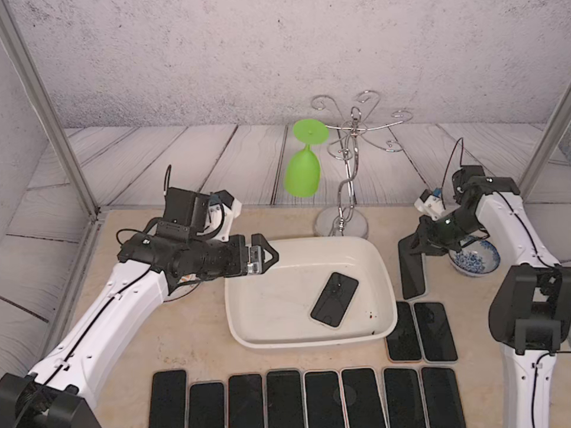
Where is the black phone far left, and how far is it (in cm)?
(206, 407), 87.8 cm
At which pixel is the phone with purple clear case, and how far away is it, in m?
(168, 388), 0.901 m
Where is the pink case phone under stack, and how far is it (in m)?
(338, 287), 1.056 m
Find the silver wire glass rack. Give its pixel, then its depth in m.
(360, 121), 0.941 m
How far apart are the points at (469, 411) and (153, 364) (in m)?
0.65
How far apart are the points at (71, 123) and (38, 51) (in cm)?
17.7
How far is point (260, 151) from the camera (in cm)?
113.7
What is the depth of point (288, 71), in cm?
98.3
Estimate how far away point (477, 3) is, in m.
0.87
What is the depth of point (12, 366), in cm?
91.1
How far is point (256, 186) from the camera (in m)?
1.21
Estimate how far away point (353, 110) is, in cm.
92.5
